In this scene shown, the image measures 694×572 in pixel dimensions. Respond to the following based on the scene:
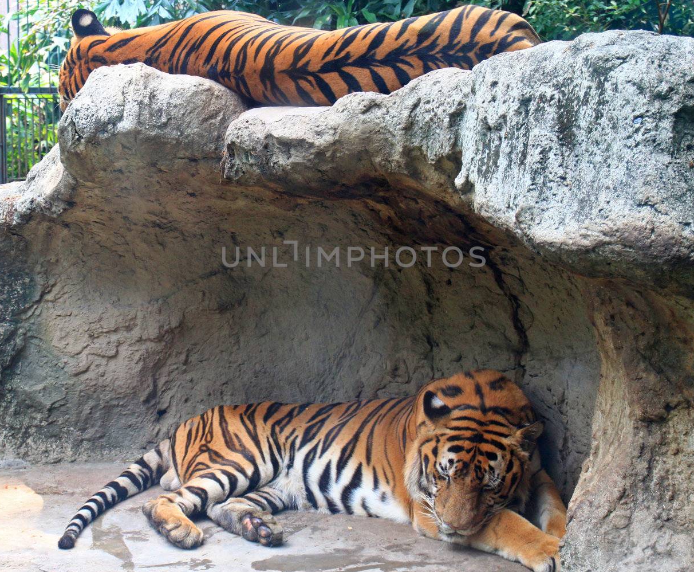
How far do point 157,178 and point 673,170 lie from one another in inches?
101

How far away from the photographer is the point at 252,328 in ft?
16.7

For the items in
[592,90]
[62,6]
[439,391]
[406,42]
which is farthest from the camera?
[62,6]

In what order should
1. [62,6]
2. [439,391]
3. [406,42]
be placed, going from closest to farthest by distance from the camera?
[406,42] < [439,391] < [62,6]

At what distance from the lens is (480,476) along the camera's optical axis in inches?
148

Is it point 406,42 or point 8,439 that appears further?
point 8,439

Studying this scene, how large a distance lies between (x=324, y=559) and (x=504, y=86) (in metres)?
2.18

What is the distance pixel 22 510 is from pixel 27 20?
5.62 meters

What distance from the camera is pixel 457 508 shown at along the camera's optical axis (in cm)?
367

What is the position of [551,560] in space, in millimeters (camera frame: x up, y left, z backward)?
(-1096, -818, -3453)

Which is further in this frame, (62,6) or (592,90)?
(62,6)

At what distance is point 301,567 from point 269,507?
767mm

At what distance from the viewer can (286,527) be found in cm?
411

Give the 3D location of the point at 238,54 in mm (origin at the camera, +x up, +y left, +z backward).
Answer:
(1057, 496, -3872)

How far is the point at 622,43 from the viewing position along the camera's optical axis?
221cm

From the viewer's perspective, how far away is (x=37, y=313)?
4.74 meters

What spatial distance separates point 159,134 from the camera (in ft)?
11.8

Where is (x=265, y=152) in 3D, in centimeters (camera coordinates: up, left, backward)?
(52, 32, -333)

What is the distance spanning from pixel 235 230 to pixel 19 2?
17.0 ft

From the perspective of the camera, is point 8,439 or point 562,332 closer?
point 562,332

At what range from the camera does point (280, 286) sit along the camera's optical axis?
16.4 ft

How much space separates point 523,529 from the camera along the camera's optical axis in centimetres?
362

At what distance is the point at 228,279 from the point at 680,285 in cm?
325
